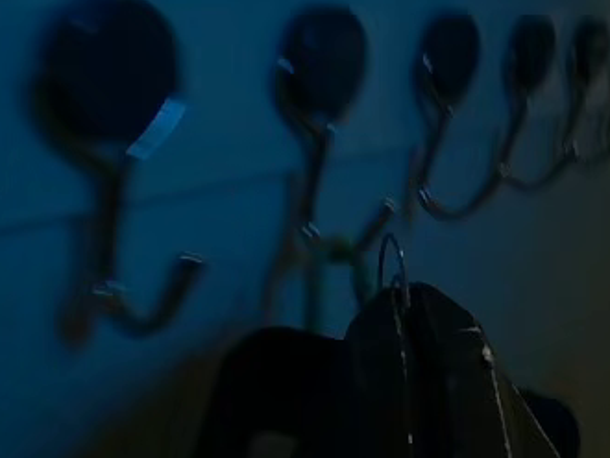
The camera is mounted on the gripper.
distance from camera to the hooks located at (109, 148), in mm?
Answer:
roughly 109 millimeters
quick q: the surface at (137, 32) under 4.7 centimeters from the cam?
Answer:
nope
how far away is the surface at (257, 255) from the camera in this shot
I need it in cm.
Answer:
roughly 14.5 centimeters
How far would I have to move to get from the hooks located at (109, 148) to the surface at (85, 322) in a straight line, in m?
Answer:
roughly 0.028 meters
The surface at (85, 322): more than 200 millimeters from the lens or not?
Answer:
nope
